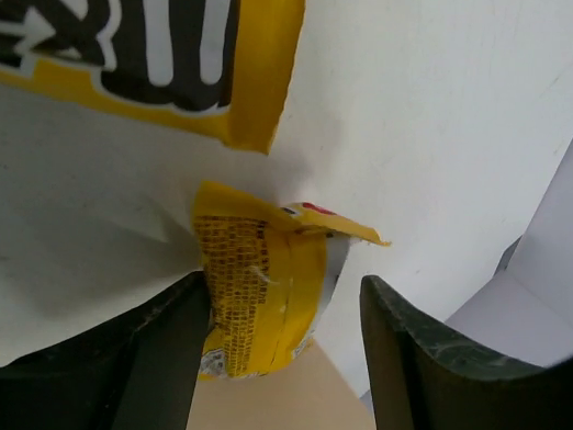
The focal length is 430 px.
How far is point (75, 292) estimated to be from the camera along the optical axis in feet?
0.427

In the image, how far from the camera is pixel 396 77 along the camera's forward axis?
0.514ft

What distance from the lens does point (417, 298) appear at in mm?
429

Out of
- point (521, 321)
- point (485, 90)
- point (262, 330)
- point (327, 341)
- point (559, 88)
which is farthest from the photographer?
point (521, 321)

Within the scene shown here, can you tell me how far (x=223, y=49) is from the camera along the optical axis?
7.7 centimetres

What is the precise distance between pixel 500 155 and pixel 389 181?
123 mm

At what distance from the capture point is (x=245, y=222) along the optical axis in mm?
126

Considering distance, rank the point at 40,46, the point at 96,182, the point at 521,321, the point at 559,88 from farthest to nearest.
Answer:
the point at 521,321, the point at 559,88, the point at 96,182, the point at 40,46

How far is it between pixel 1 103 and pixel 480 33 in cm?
16.6

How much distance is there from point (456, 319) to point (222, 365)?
0.613 m

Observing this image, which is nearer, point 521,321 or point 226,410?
point 226,410

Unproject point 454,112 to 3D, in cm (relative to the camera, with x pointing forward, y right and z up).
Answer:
(20.4, 8.0, 4.9)

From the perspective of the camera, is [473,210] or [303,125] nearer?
[303,125]

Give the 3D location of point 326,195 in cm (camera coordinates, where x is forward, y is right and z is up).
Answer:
(18.3, 1.7, 0.8)

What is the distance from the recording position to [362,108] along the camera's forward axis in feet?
0.514

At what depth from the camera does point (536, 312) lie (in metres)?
0.650

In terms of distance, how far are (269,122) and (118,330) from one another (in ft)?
0.176

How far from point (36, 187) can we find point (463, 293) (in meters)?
0.588

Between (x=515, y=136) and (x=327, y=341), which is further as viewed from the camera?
(x=327, y=341)

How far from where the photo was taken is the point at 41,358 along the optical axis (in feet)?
0.236

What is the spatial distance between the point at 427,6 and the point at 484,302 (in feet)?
2.097

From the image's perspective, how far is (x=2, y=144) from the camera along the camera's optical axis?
8.9 cm

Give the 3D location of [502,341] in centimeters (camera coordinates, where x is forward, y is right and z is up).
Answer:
(64.9, 33.4, -19.6)
